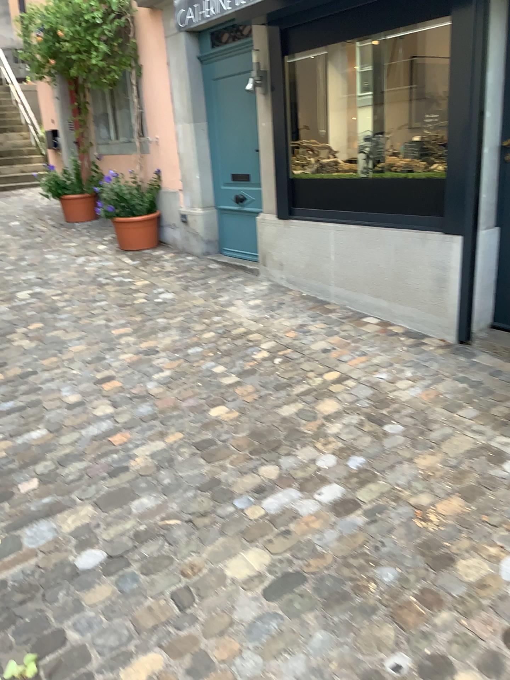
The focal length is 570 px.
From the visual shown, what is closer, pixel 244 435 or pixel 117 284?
pixel 244 435

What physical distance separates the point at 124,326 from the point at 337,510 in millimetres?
2331

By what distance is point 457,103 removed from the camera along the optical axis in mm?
3115

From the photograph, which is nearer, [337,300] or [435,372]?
[435,372]

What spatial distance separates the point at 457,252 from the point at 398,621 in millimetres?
2245

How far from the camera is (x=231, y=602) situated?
176 cm

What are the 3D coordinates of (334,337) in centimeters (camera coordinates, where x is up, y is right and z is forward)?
(-3, 52, 365)

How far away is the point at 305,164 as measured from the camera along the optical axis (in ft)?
14.6

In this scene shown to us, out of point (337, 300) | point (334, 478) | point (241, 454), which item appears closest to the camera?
point (334, 478)

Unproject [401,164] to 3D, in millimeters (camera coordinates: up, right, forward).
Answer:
(1113, 976, 3762)

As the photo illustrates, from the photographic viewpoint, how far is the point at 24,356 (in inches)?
143

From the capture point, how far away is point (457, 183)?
3236 mm

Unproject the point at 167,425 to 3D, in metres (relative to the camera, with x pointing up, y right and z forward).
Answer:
(-0.45, -0.42, 2.76)

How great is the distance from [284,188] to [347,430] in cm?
251

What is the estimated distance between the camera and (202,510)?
217 centimetres

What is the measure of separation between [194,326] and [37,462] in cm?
162

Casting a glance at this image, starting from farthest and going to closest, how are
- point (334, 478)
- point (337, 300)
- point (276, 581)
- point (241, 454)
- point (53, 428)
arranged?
point (337, 300) > point (53, 428) > point (241, 454) > point (334, 478) > point (276, 581)

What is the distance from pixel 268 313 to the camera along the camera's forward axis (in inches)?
162

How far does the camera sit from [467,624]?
1.64m

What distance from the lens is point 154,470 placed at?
2.43m

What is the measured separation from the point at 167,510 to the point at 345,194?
268cm

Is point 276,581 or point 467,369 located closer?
point 276,581

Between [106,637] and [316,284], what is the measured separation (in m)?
3.13
